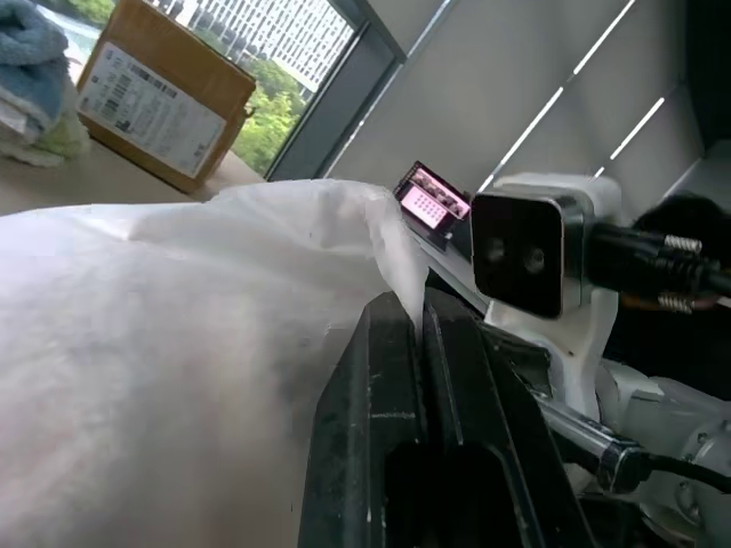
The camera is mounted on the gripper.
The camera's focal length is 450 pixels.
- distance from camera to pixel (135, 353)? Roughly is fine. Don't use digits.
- Seven centimetres
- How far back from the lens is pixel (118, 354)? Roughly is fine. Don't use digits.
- Seven centimetres
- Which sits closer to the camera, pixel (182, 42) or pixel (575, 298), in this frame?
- Pixel (575, 298)
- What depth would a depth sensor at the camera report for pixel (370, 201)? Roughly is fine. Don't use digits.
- Eleven centimetres
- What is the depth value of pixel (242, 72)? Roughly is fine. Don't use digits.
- Forty-six centimetres
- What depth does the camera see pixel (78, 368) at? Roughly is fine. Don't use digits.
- Seven centimetres
